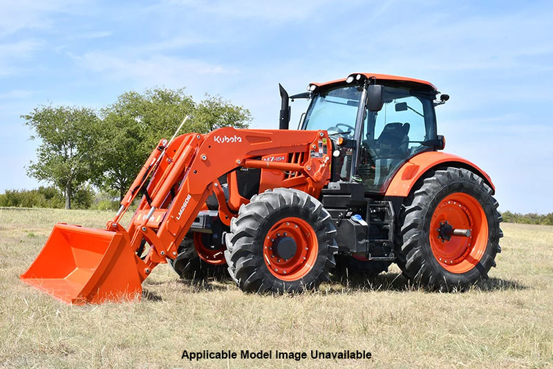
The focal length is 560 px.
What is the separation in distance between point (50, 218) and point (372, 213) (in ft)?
55.7

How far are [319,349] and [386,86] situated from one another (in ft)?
15.5

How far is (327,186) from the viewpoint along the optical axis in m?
7.80

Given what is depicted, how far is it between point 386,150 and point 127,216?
20.9 meters

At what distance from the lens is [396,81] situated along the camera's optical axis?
8.16 metres

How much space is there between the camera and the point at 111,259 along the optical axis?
5891 millimetres

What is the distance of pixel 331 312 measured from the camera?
577cm

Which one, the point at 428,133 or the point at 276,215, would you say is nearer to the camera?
the point at 276,215

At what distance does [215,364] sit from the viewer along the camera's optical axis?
418 centimetres

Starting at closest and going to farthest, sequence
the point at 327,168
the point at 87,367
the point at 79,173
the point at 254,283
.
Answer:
the point at 87,367 < the point at 254,283 < the point at 327,168 < the point at 79,173

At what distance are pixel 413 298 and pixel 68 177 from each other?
123 feet

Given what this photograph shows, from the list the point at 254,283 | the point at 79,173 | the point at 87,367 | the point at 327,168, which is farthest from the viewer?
the point at 79,173

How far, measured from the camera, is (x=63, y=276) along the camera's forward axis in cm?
721

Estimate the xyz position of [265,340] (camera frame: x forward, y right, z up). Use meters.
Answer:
(4.74, -0.10, -1.32)

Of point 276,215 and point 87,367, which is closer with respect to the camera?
point 87,367

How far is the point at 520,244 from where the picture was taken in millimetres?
16281

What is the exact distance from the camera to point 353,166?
770 centimetres

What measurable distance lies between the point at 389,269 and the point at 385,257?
9.07 ft

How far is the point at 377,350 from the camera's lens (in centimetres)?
456

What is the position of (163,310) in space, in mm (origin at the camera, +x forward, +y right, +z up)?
(5625, -1139, -1271)

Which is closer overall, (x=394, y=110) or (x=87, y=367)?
(x=87, y=367)

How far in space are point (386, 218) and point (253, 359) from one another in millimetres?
3892

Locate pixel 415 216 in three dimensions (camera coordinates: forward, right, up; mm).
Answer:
(7578, 1891, -436)
